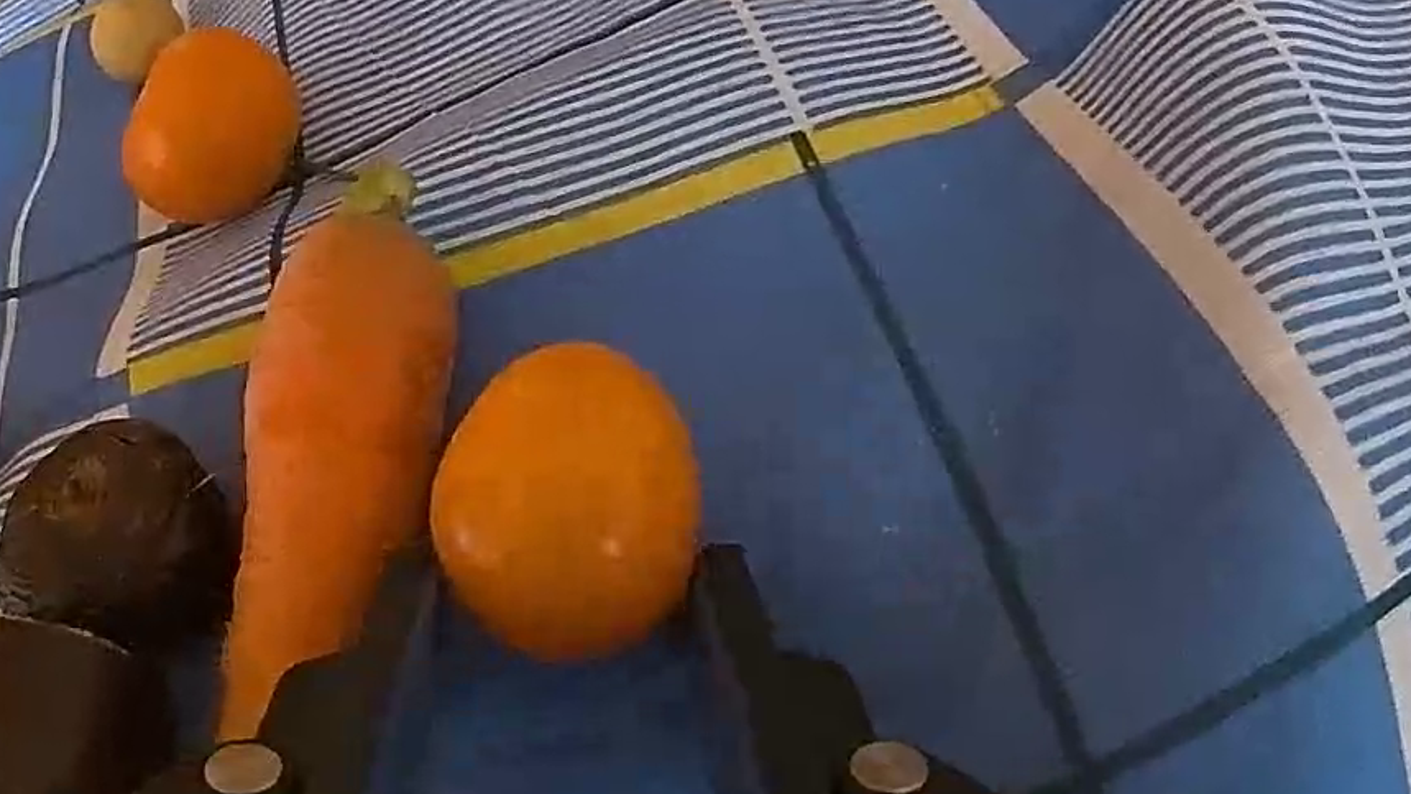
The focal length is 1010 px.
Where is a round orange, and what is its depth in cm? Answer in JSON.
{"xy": [569, 482], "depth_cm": 11.1}
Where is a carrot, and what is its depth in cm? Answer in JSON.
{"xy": [350, 372], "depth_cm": 13.6}
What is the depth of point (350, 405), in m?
0.134
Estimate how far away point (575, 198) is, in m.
0.174
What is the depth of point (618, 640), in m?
0.110
